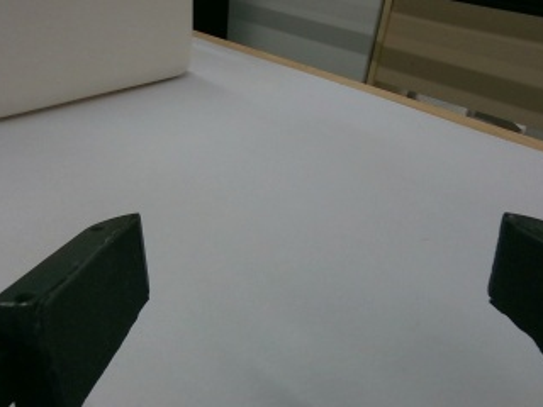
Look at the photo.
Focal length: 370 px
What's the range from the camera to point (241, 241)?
21.7 cm.
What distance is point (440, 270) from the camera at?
21.0 cm.
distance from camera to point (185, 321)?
17.0 cm.
